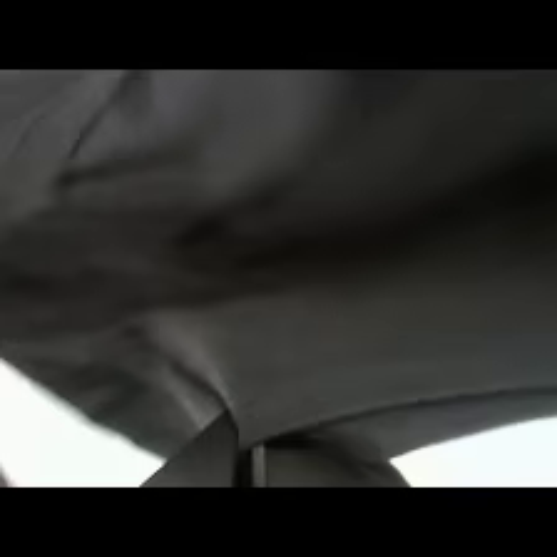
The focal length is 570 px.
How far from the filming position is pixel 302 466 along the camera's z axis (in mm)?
142

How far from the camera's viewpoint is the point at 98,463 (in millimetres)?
535

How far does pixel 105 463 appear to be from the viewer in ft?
1.729

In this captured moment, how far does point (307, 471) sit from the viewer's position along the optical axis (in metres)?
0.139

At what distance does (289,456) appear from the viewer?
149 millimetres

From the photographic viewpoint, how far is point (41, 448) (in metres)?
0.595

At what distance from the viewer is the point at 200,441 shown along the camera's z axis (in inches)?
6.27

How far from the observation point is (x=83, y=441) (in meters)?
0.545

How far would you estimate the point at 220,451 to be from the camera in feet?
0.498
